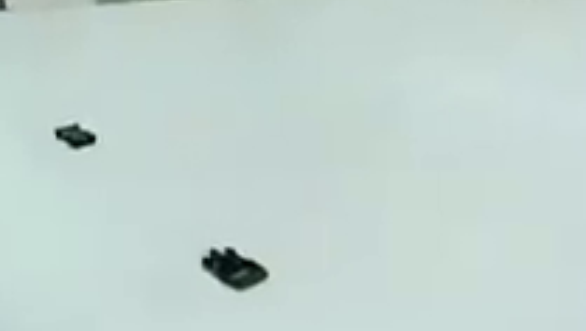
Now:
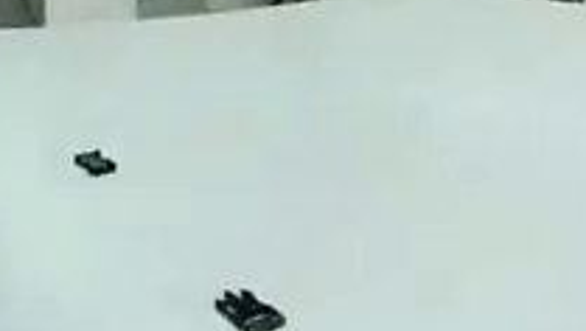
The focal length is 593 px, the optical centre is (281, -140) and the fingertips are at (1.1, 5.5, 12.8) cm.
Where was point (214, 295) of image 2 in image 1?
[200, 254]
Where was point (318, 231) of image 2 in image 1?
[294, 198]
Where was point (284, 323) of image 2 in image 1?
[268, 277]
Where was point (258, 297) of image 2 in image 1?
[241, 254]
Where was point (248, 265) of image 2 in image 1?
[230, 230]
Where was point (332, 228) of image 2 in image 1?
[308, 196]
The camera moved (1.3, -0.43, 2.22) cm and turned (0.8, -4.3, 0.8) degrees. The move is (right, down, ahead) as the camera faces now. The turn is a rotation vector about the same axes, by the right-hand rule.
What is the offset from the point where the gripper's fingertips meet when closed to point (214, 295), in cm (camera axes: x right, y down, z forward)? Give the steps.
In image 1: (200, 254)
Lens distortion: noticeable, but triangulation still works here
Without the rotation = (200, 254) rotated by (-0.8, 4.3, -0.8) degrees = (250, 264)
Shift in x = 250 − 214 = 36 px
Pixels from centre = 250 − 281 = -31 px
Depth = (focal length × move right − pixels from centre × move ahead) / shift = (593 × 1.3 − (-31) × 2.22) / 36 = (770.9 − (-68.82)) / 36 = 839.72 / 36 = 23.3 cm
Right of the camera ≈ -3.3 cm
Down from the camera ≈ 21.5 cm
Offset = (right, down, depth) − fingertips = (-3.3, 21.5, 23.3) − (1.1, 5.5, 12.8) = (-4.4, 16.0, 10.5) cm
If I closed now, would that point be between the fingertips? no
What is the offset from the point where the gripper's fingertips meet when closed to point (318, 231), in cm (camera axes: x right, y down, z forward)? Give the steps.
In image 1: (294, 198)
Lens distortion: too large to triangulate
Depth by eye ≈ 29.4 cm
Right of the camera ≈ 2.1 cm
Down from the camera ≈ 21.5 cm
Offset = (right, down, depth) − fingertips = (2.1, 21.5, 29.4) − (1.1, 5.5, 12.8) = (1.0, 16.0, 16.6) cm
If I closed now, would that point be between the fingertips? no
